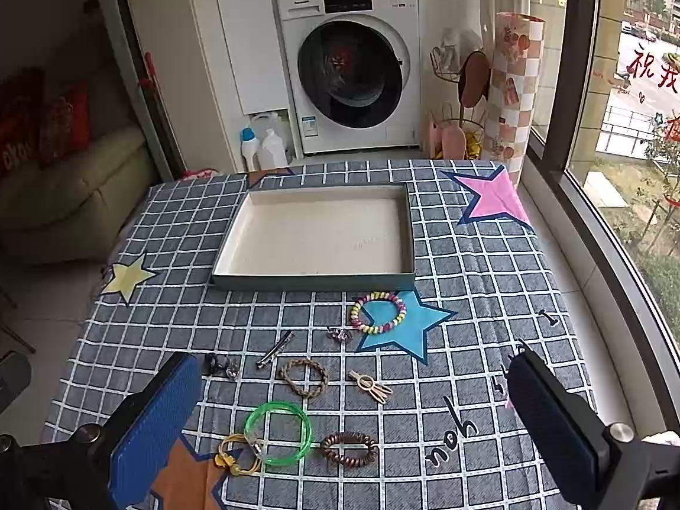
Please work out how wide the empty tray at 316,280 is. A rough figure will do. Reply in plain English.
Maybe 30cm.

